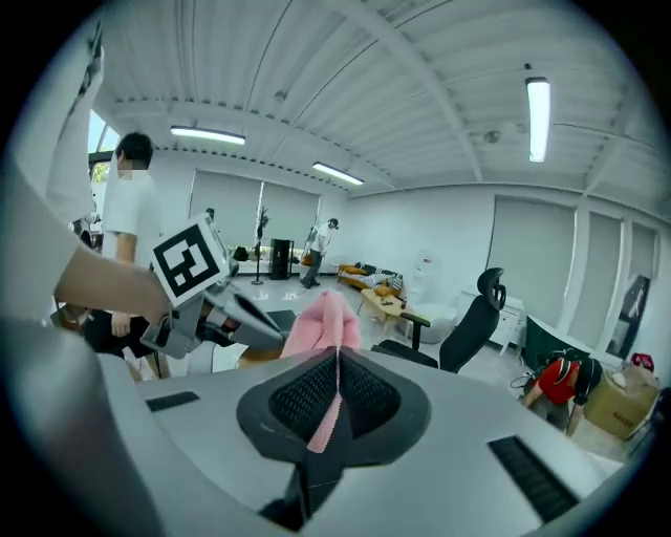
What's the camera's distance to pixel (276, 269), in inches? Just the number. 155.1
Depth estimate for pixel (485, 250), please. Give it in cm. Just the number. 220.6
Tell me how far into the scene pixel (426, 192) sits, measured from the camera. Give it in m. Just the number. 3.036
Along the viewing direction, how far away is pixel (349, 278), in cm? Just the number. 422.2
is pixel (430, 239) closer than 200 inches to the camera Yes.
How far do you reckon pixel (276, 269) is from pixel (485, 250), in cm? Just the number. 460.1
